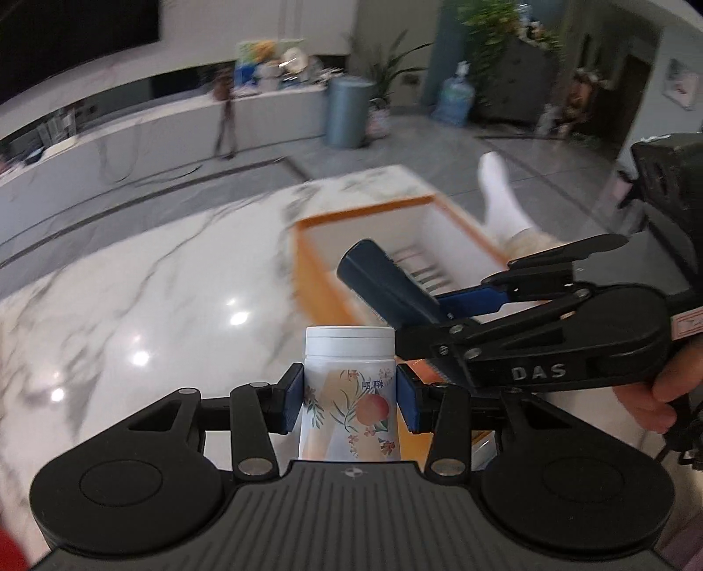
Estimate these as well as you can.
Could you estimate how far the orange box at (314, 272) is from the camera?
34.0 cm

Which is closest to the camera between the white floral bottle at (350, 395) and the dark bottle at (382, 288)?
the white floral bottle

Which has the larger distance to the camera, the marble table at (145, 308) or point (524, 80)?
point (524, 80)

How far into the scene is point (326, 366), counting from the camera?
14.0 cm

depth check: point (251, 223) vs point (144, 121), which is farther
point (144, 121)

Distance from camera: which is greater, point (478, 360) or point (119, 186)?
point (119, 186)

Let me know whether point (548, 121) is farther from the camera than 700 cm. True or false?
false

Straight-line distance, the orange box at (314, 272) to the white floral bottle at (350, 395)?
22.0 cm

